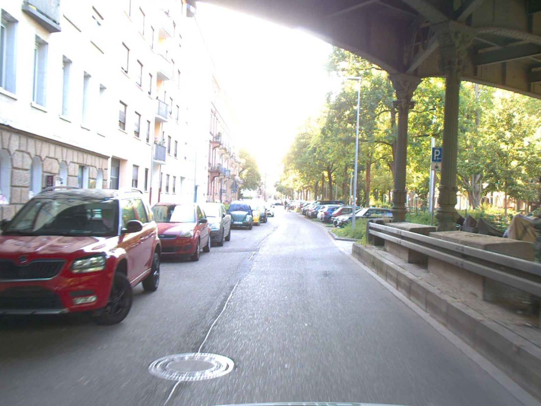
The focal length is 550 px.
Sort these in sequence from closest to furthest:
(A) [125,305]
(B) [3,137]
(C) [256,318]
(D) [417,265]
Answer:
1. (A) [125,305]
2. (C) [256,318]
3. (D) [417,265]
4. (B) [3,137]

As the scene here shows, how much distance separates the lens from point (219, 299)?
8716 millimetres

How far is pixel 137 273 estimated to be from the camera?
7.85 m

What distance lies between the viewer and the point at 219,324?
22.8ft

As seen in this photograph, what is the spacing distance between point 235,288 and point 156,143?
26.7 m

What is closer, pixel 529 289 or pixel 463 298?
pixel 529 289

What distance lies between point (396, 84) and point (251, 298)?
7905mm

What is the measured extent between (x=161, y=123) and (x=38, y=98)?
19322mm

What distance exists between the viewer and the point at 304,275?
1159 centimetres

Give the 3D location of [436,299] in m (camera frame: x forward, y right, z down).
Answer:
(7.46, 2.29, 1.27)

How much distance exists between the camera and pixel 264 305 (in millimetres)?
8214

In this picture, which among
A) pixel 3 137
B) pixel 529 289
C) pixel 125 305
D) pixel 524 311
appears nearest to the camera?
pixel 529 289

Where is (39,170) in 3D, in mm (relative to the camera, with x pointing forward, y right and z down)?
(17236, -7175, -979)

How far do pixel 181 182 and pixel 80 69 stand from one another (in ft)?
96.4

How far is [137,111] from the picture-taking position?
29.9 m

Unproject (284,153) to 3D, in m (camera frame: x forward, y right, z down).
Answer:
(63.63, 1.69, -5.51)

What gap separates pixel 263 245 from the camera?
2039 cm

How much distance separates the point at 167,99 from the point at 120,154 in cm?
1343

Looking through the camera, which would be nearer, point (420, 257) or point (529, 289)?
point (529, 289)

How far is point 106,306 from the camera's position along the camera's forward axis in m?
6.35

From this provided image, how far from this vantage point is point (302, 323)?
23.3 feet

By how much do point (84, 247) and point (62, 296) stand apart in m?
0.67

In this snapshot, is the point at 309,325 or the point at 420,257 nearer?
the point at 309,325
